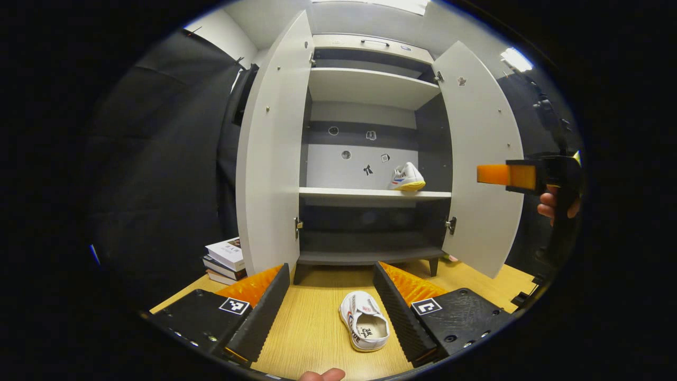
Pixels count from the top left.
Of the two, the spot at pixel (341, 125) and the shoe at (407, 178), which one is farther back?
[A] the spot at pixel (341, 125) [B] the shoe at (407, 178)
A

Need depth of the spot at pixel (229, 302) from the camera.
[A] 10.7 inches [B] 4.0 inches [C] 6.5 inches [D] 2.4 inches
D

depth from camera for the spot at pixel (417, 84)
[A] 33.6 inches [B] 66.4 inches [C] 17.0 inches
C

Can you estimate how far the shoe at (407, 178) is from the spot at pixel (417, 84)?
[A] 8.0 inches [B] 16.1 inches [C] 11.4 inches [D] 5.7 inches
B

Give the depth of the spot at pixel (409, 80) relative to the camera.
[A] 16.6 inches [B] 33.7 inches [C] 8.2 inches
A

What distance separates the spot at pixel (409, 80) from the spot at pixel (363, 108)?
[A] 46.6 inches [B] 97.0 inches [C] 22.4 inches [D] 10.8 inches
D

Distance, the spot at pixel (341, 125) to the spot at pixel (229, 302)?
[A] 5.9 inches [B] 28.8 inches [C] 17.0 inches [D] 10.0 inches
B

What is the distance between the camera and the spot at pixel (321, 124)?
[A] 26.2 inches [B] 12.4 inches [C] 2.8 inches [D] 5.8 inches
A

